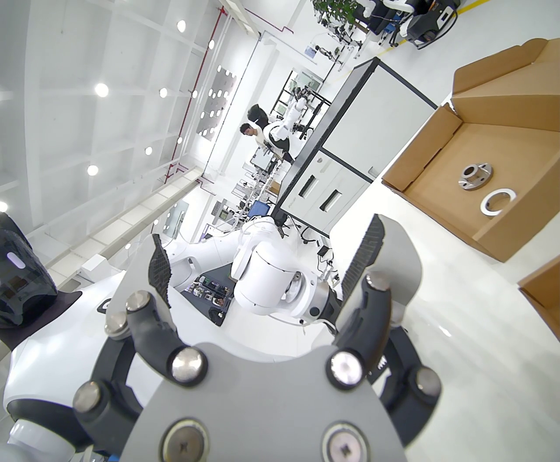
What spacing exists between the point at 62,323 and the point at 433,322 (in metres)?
0.593

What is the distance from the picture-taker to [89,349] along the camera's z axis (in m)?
0.290

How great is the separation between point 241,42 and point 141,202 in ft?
16.722

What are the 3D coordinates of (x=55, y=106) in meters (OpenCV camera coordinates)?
(-3.128, -1.744, 2.911)

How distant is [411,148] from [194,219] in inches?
248.23

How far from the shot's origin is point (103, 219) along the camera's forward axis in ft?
16.688

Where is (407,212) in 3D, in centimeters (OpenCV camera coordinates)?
(33.3, -2.7, 48.6)

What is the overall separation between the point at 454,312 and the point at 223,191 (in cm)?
633.5

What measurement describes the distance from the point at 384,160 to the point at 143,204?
20.655 feet

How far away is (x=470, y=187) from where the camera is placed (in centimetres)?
35.3

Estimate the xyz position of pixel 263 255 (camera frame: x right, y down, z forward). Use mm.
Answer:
(-8, 46, 308)

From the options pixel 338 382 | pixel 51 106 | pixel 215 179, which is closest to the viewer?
pixel 338 382

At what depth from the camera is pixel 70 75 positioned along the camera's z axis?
9.460ft

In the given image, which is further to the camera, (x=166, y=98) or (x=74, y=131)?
(x=166, y=98)

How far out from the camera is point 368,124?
0.838 m

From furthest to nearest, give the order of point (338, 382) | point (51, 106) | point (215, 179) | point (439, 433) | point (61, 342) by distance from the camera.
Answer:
point (215, 179) > point (51, 106) > point (61, 342) > point (439, 433) > point (338, 382)

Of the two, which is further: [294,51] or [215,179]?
[215,179]

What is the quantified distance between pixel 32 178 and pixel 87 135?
44.22 inches

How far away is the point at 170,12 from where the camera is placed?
379.2 cm

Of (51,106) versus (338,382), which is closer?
(338,382)

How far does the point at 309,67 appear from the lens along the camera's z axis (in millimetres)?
5101

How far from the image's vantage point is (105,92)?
350.6cm

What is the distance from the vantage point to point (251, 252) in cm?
32.3
